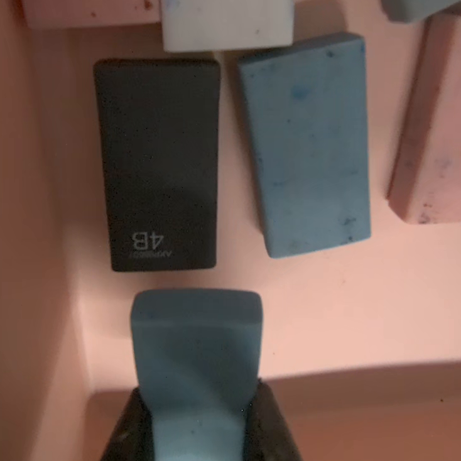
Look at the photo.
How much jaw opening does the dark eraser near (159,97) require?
2.4 centimeters.
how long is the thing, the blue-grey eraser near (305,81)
4.4 centimeters.
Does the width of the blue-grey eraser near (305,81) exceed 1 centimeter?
Yes.
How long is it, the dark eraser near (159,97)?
4.5 centimeters.
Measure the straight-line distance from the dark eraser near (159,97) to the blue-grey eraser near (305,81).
2.9 centimeters.
